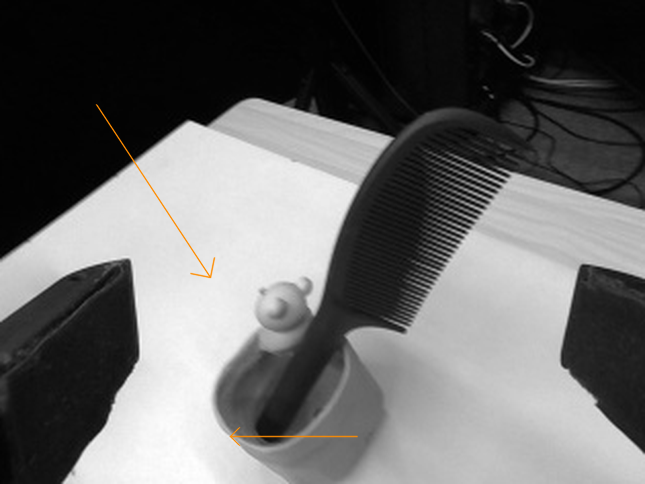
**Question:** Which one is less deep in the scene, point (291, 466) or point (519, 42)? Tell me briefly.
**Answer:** Point (291, 466) is the nearer one.

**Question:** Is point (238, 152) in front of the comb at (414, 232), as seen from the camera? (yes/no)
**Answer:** no

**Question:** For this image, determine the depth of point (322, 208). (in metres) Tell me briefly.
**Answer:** I'd say 0.420 meters.

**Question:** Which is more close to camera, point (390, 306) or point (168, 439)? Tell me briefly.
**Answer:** Point (390, 306), it seems.

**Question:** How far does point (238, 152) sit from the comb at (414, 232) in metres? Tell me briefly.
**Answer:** I'd say 0.361 meters.

